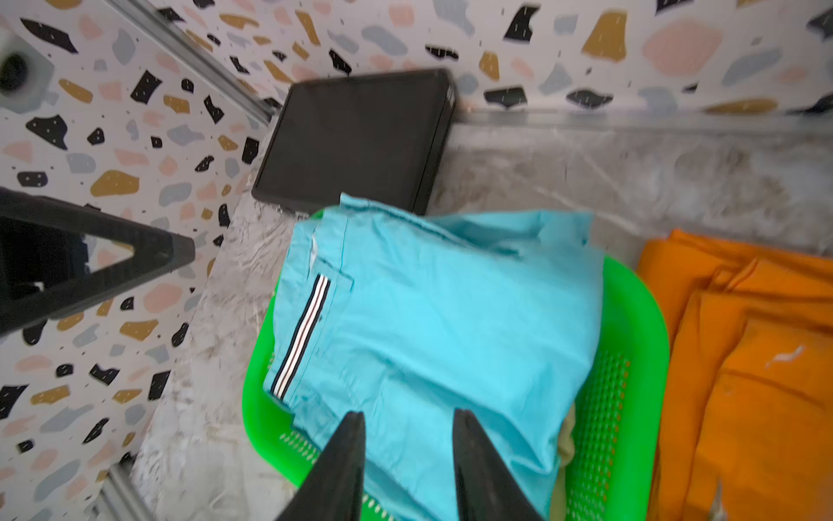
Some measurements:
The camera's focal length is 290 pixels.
From the hand's current position, the basket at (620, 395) is to the right.
Measured along the approach axis, the fingertips are short of the basket by three inches.
